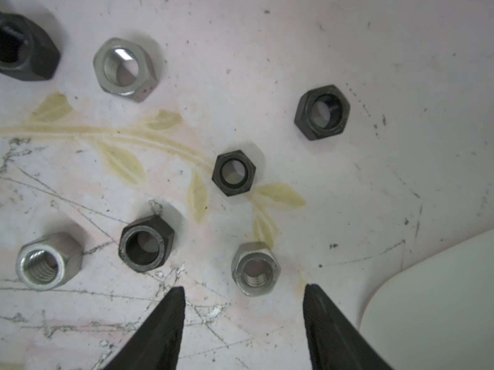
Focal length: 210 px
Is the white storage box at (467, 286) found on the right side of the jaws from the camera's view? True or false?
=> true
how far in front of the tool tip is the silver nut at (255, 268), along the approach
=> around 1.0 in
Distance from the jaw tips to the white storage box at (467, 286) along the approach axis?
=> around 1.1 in
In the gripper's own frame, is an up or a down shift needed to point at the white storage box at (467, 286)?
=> down
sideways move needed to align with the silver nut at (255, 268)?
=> right 0.3 in
